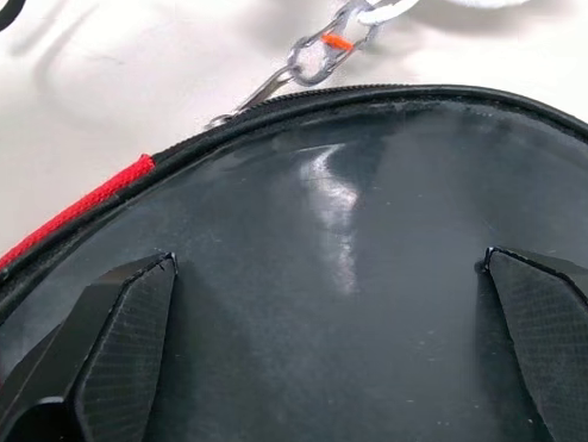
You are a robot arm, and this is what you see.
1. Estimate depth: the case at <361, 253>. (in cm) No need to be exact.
The case at <361, 253> sits about 11 centimeters away.
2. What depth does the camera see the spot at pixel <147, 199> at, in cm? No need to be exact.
Estimated at 11 centimeters.
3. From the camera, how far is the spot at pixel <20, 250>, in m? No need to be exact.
Looks like 0.09 meters.
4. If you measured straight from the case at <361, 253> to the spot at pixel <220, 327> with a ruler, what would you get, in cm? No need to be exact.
approx 3 centimeters
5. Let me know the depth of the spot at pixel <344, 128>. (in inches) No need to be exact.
Close to 5 inches.
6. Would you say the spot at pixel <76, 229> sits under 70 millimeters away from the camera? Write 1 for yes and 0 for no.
0
